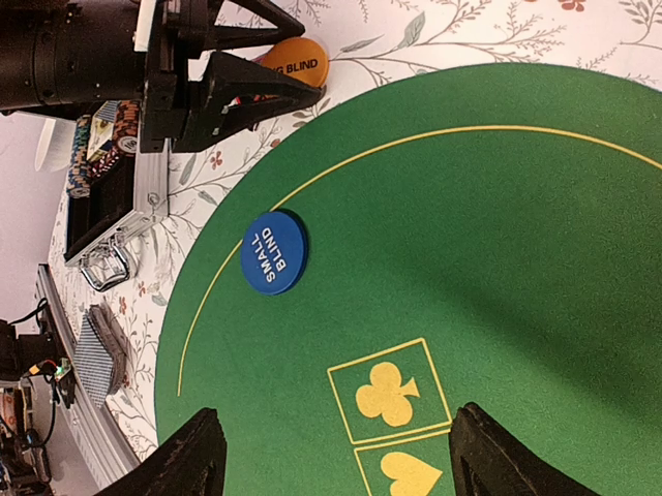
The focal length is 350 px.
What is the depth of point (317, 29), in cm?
21.0
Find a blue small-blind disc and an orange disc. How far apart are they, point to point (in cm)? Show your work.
Blue small-blind disc: at (274, 247), depth ≈ 19.8 cm
Orange disc: at (300, 59), depth ≈ 20.1 cm
Offset in the image plane ≈ 11.9 cm
Depth offset = 20.1 − 19.8 = 0.3 cm
Total distance = √(offset in the image plane² + depth offset²) = √(11.9² + 0.3²) = 11.9 cm
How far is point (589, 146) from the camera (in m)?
0.12
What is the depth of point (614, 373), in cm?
10.5
